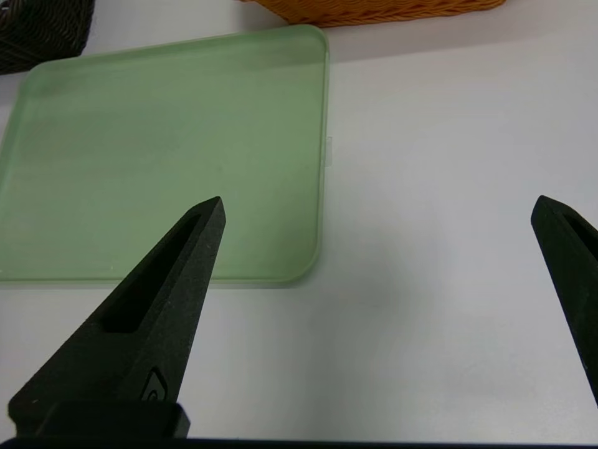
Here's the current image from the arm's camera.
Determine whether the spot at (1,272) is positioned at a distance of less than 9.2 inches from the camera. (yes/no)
No
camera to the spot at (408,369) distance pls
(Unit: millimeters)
Approximately 298 millimeters
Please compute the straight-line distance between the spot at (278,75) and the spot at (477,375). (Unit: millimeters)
Approximately 335 millimeters
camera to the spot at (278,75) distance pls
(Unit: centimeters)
Approximately 42.1 centimeters
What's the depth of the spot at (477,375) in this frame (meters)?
Approximately 0.281 meters
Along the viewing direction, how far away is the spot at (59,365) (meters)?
Approximately 0.070 meters
